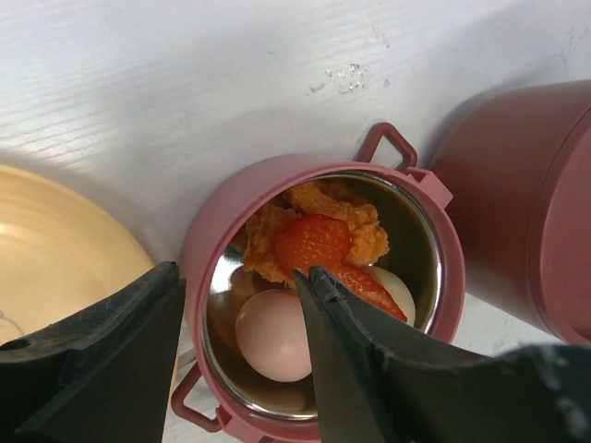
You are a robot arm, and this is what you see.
Along the camera's viewing axis, point (259, 424) is 7.7 inches out.
Of point (328, 194) and point (103, 230), the more distant from the viewpoint is point (328, 194).
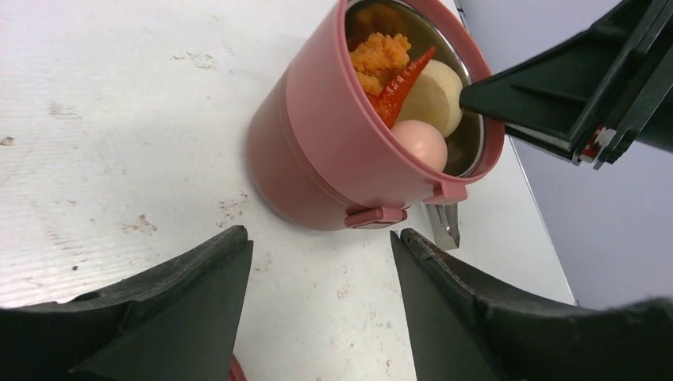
Along the camera's viewing axis, point (309, 281) is 12.1 inches out.
Of point (248, 19) and point (82, 240), the more distant from the viewpoint is point (248, 19).
